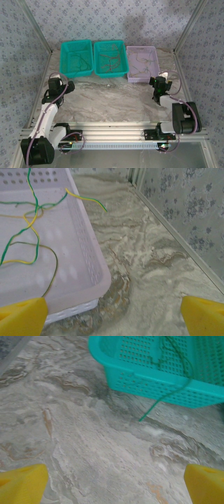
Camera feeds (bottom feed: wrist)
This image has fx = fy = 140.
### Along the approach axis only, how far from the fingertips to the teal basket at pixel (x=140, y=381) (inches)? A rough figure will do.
6 inches

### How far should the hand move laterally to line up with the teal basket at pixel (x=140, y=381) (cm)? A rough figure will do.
Right 4 centimeters

